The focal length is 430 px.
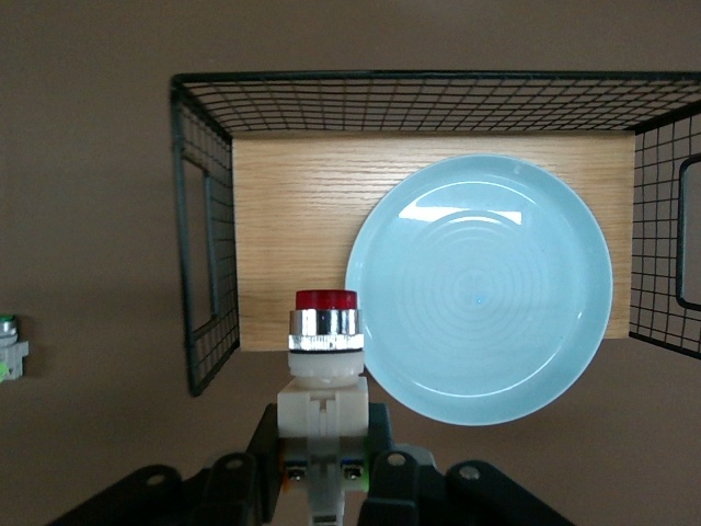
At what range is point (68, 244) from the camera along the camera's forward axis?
44.1 centimetres

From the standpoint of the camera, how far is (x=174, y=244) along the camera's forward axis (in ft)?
1.468

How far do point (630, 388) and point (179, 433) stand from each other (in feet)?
1.696

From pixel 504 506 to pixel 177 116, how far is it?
0.212 m

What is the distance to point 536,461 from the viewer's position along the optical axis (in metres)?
0.491

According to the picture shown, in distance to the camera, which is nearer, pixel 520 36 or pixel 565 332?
pixel 565 332

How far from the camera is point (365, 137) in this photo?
0.291 metres

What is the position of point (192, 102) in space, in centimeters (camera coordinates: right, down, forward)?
(-8.5, -8.7, 22.2)

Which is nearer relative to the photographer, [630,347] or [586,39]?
[586,39]

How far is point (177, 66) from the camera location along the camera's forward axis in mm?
433

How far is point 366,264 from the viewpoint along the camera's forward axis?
0.955ft

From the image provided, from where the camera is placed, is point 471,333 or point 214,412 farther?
point 214,412

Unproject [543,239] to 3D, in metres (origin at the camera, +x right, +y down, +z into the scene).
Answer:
(0.136, -0.020, 0.303)

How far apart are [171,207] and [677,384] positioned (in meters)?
0.607

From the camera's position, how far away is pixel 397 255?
0.296 m

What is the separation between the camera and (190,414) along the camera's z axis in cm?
46.2

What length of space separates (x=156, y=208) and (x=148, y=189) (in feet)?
0.071
